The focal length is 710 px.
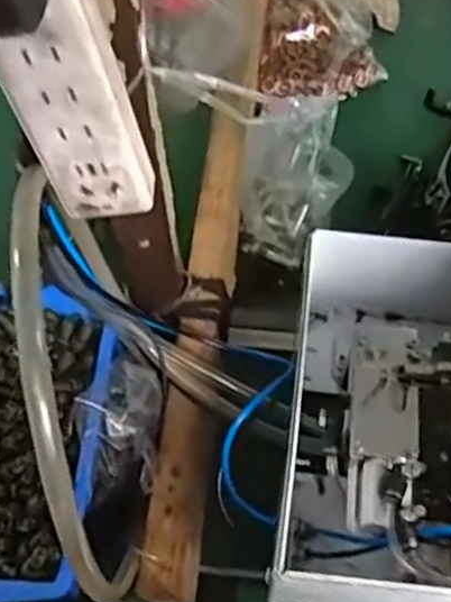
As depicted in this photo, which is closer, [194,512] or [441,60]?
[194,512]

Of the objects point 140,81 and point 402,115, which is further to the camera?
point 402,115

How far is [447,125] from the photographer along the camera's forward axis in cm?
76.5

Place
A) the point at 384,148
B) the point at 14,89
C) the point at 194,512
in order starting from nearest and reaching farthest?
1. the point at 14,89
2. the point at 194,512
3. the point at 384,148

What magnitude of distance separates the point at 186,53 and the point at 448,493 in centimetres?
32.0

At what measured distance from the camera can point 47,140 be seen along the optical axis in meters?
0.362

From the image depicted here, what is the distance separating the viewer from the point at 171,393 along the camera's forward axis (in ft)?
1.757

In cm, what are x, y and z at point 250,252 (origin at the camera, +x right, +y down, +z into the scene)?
(2.4, -4.5, 67.1)

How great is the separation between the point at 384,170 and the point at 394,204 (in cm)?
6.0

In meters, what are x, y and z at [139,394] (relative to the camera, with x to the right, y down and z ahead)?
(-0.063, 0.069, 0.523)

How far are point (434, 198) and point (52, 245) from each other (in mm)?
396

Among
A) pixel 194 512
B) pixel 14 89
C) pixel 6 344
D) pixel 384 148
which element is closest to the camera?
pixel 14 89

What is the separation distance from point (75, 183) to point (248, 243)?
0.997 feet

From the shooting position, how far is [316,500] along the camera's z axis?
19.23 inches

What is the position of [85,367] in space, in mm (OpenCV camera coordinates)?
(-110, 53, 565)

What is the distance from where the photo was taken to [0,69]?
327 millimetres

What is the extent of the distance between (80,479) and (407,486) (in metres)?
0.243

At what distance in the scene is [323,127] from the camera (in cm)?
58.6

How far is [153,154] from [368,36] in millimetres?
485

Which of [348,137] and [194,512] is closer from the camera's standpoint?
[194,512]

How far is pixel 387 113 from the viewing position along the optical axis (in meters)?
0.781

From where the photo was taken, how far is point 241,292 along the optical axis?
66.9cm

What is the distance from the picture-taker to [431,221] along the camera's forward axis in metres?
0.688
